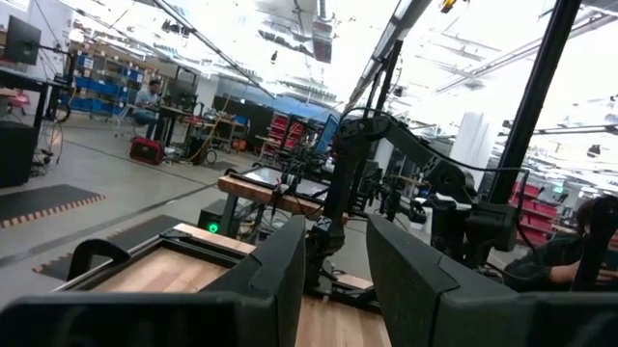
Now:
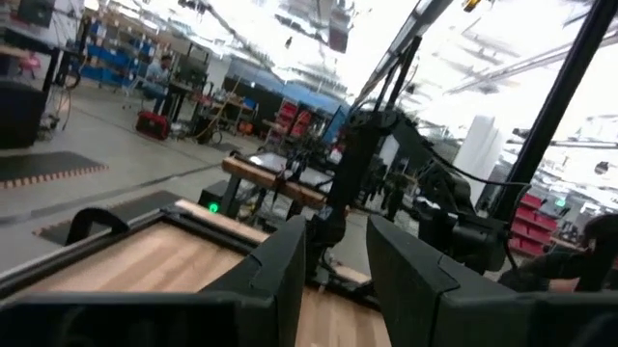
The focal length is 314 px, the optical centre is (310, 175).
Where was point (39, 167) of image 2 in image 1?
[35, 203]
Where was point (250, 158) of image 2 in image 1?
[246, 175]
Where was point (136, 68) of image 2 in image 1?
[126, 96]
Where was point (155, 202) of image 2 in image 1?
[155, 228]
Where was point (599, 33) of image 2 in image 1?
[567, 23]
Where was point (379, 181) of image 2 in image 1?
[375, 186]
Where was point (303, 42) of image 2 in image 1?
[289, 56]
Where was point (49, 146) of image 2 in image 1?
[44, 180]
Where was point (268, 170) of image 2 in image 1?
[265, 185]
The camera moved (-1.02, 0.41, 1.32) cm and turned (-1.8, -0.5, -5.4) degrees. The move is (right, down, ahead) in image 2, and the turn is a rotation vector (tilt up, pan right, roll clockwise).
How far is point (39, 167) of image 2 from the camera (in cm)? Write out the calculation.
In image 1: (35, 203)
Lens distortion: small
With the camera's turn undone = (35, 203) rotated by (1.8, 0.5, 5.4) degrees = (39, 167)
Shift in x = 39 - 39 = 0 px, too small to triangulate
Estimated depth ≈ 269.4 cm
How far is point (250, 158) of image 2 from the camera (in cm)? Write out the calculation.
In image 1: (246, 175)
Lens distortion: small
With the camera's turn undone = (246, 175) rotated by (1.8, 0.5, 5.4) degrees = (250, 159)
Shift in y = 159 - 158 = 1 px, too small to triangulate
Estimated depth ≈ 204.0 cm
